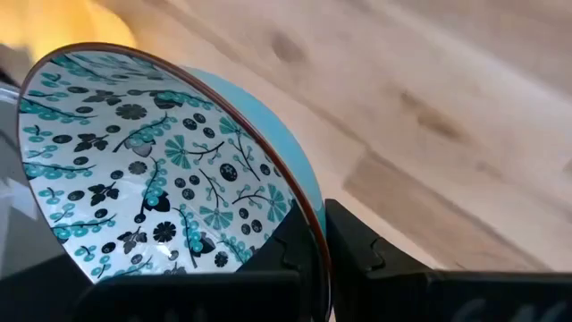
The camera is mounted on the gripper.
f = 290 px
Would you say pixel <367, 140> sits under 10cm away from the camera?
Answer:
no
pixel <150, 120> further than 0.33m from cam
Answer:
no
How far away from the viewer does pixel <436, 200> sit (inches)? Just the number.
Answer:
8.3
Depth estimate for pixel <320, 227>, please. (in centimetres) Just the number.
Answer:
8.1
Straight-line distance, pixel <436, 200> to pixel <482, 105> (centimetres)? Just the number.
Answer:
7.2
